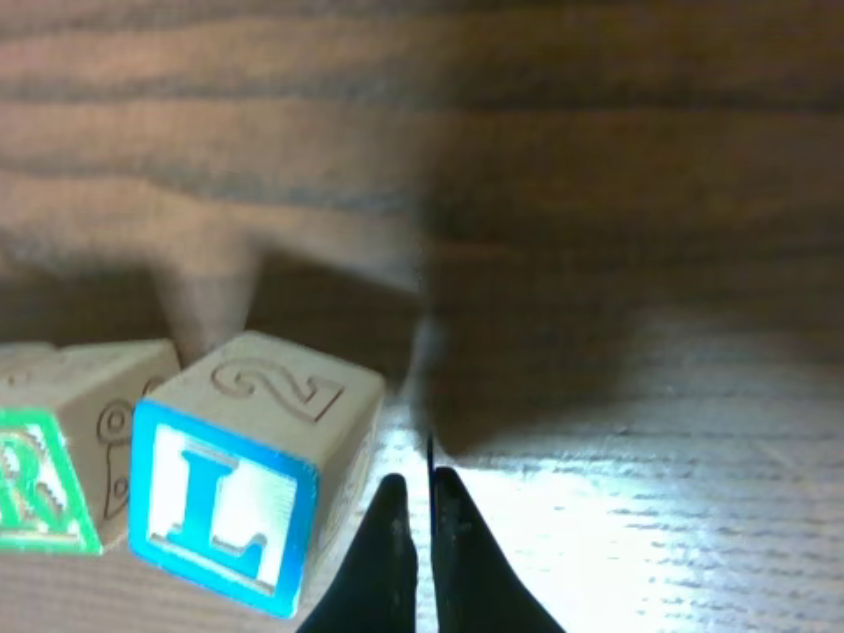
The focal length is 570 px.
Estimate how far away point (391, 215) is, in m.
0.095
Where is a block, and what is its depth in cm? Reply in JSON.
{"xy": [255, 424], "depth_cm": 8.2}
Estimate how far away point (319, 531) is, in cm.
8.5
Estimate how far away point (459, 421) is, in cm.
10.3
